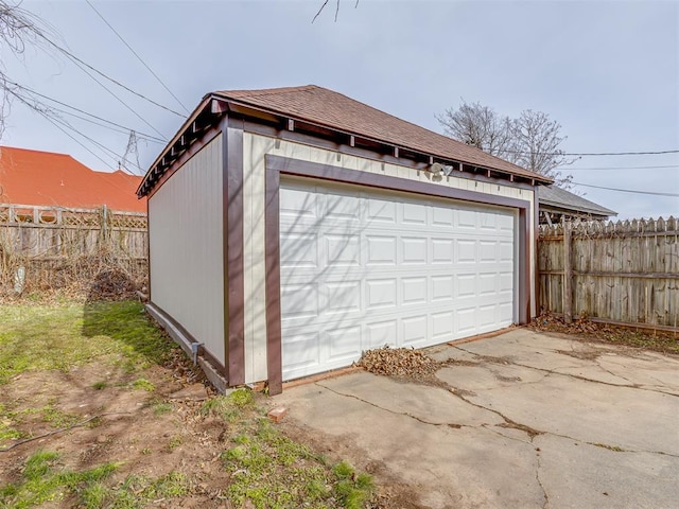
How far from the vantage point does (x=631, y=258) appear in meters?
6.00

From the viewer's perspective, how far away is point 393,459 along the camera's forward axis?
2.34m

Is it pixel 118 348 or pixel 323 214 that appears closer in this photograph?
pixel 323 214

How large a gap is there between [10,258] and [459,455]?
11083 millimetres

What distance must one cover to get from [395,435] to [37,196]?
16143 millimetres

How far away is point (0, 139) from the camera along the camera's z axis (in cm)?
351

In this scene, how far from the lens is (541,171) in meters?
21.7

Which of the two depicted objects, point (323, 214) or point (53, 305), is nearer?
point (323, 214)

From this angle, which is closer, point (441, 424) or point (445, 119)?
point (441, 424)

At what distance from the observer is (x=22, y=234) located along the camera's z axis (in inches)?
349

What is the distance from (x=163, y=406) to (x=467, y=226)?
508 cm

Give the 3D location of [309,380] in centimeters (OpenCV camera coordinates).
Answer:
(-34, 142, 389)

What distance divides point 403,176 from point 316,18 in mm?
2703

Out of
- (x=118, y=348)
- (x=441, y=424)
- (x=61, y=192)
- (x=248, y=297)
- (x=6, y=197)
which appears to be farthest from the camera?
(x=61, y=192)

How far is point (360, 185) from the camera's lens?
445 cm

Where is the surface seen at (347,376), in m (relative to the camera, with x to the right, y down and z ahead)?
(0.09, 1.46, 4.09)

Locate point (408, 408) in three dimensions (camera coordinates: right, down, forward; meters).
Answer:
(0.64, 1.43, 3.18)

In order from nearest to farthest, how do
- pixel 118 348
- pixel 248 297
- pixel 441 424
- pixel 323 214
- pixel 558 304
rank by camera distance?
pixel 441 424 < pixel 248 297 < pixel 323 214 < pixel 118 348 < pixel 558 304

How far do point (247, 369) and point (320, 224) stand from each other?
1.81 meters

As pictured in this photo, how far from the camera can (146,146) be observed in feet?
31.3

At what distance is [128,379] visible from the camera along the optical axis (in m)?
3.93

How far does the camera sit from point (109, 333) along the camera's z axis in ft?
19.1

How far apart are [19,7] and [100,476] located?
3611 millimetres
